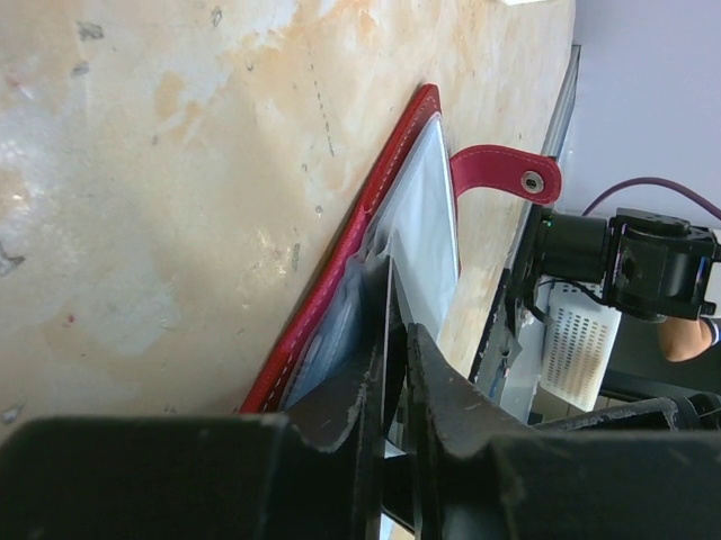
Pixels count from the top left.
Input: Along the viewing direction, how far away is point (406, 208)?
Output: 15.0 centimetres
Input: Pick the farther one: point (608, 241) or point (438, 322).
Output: Point (608, 241)
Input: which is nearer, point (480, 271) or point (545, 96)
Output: Point (480, 271)
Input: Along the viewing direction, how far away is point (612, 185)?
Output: 73.3 centimetres
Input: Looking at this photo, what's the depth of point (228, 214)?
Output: 8.7 centimetres
